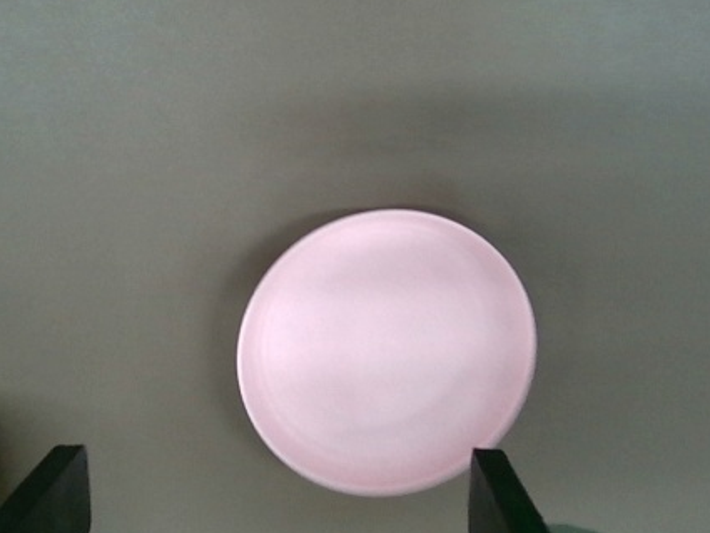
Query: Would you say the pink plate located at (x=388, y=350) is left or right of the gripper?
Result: right
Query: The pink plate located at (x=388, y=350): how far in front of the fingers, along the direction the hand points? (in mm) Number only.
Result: 283
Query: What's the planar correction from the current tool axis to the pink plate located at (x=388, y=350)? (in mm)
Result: 58 to the right, then 37 down
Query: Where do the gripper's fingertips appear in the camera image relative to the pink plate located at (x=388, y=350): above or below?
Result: below
